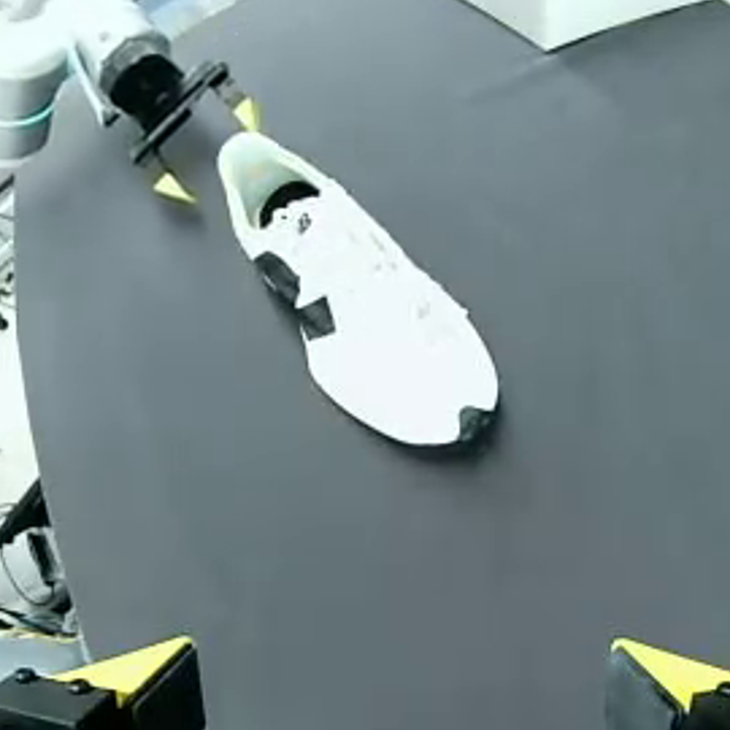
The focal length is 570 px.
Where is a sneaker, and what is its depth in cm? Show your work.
Position in the image: (398, 358)
Endpoints: (303, 340), (396, 246)
Size in the image = sqrt((396 - 303)^2 + (340 - 246)^2) = 132 px
Real size ≈ 9.7 cm
Depth = focal length * real size / size in the image = 570 * 9.7 / 132 = 41.9 cm
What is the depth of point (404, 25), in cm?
55.9
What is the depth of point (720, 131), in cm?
42.8
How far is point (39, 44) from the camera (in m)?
0.402
